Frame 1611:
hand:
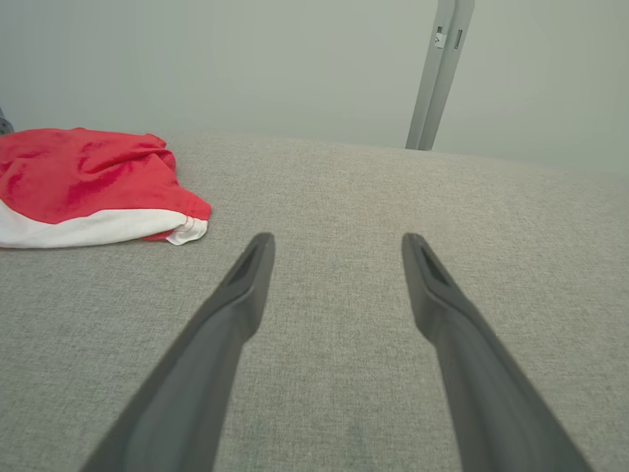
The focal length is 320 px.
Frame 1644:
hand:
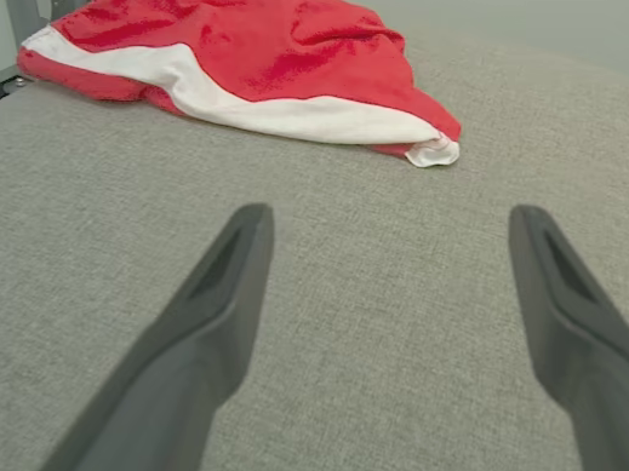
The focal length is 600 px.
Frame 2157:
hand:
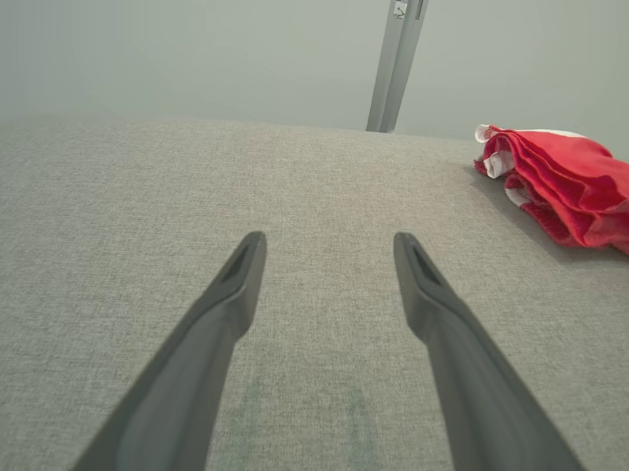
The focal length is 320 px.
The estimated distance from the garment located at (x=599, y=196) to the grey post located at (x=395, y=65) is 51.1 centimeters.
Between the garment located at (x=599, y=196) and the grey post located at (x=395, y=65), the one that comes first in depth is the garment.
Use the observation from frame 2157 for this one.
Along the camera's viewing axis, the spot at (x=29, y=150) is 27.1 centimeters out.
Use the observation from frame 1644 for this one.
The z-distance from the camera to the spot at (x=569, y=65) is 43.1 centimeters.
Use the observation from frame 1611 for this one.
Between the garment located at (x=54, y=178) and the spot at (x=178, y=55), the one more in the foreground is the garment located at (x=54, y=178).
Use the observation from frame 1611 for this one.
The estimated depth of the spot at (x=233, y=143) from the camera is 39.3 centimeters.
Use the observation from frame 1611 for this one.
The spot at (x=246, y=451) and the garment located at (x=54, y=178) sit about 25.4 centimeters from each other.
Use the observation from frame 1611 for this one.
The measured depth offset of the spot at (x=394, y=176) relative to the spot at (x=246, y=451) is 19.9 centimeters.
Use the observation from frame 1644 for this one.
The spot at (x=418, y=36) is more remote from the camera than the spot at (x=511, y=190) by 14.3 centimeters.
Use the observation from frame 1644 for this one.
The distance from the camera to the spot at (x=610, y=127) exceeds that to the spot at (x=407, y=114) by 4.8 centimeters.
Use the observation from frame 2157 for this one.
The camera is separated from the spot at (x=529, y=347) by 17.3 centimeters.
